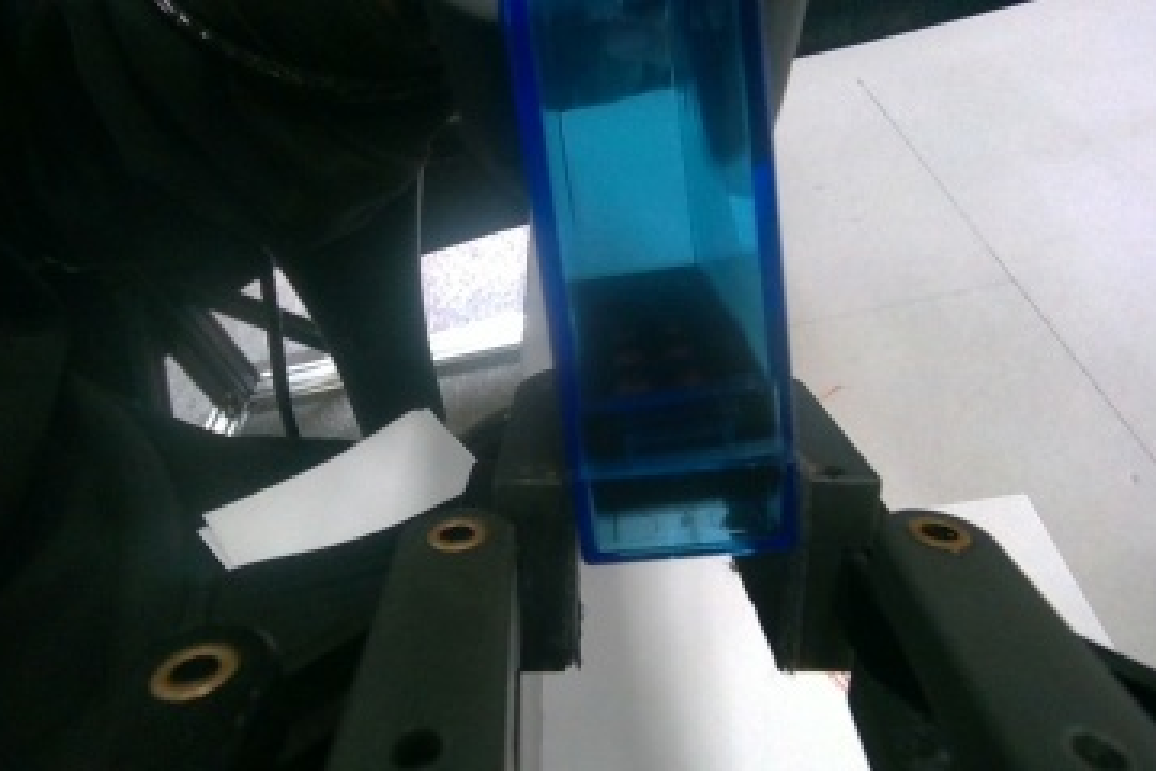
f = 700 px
length (the paper @ <402, 473>) (millimeters)	104
camera depth of the paper @ <402, 473> (millimeters)	305
